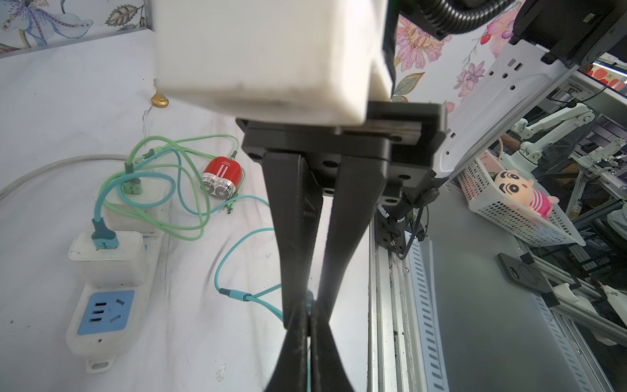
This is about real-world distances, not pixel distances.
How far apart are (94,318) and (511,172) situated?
2.956ft

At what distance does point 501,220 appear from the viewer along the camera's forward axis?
0.655m

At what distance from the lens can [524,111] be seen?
29.8cm

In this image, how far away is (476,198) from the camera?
0.656 m

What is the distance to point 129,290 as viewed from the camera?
0.722 ft

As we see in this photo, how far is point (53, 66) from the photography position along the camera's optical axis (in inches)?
15.49

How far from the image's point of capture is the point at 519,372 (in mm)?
382

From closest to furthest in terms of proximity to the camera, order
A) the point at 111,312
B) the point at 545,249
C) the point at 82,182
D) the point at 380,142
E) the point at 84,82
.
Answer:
the point at 380,142
the point at 111,312
the point at 82,182
the point at 84,82
the point at 545,249

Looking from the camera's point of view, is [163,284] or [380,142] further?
[163,284]

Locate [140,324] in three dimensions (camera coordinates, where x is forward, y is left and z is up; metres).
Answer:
(0.226, 0.175, -0.128)

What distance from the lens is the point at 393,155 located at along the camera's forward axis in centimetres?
10.1

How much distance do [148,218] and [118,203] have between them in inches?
1.11

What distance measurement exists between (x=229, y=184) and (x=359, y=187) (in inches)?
11.68

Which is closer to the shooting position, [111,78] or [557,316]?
[111,78]

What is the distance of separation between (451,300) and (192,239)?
0.467m

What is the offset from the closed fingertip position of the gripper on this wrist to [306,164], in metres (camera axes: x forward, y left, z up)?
(0.005, 0.002, 0.062)

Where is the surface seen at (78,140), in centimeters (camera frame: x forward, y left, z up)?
(32.6, 34.4, 7.0)

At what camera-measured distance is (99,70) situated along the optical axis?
0.431 metres

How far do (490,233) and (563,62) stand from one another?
516 millimetres

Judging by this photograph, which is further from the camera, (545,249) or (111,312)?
(545,249)

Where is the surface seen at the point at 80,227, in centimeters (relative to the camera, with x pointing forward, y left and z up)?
(26.1, 27.3, -4.0)

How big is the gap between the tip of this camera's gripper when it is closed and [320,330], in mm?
21

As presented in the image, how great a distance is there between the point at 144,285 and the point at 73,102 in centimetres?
34.1

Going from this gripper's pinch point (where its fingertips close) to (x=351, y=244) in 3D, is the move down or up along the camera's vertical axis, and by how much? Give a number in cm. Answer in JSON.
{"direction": "up", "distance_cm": 3.0}

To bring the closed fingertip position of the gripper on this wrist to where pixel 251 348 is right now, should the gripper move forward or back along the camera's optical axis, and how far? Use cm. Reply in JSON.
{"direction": "forward", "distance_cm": 16.0}

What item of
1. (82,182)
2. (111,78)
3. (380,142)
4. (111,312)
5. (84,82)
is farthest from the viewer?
(111,78)

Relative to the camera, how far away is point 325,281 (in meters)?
0.094
